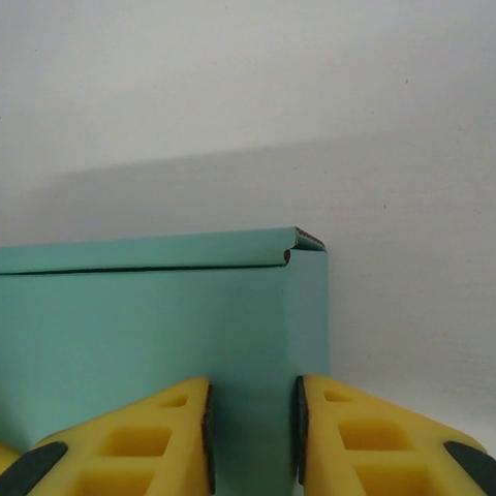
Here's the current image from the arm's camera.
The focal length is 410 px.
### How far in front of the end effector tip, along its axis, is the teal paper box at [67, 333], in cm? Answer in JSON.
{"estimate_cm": 1.5}

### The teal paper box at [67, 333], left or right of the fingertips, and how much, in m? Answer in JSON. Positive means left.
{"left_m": 0.049}

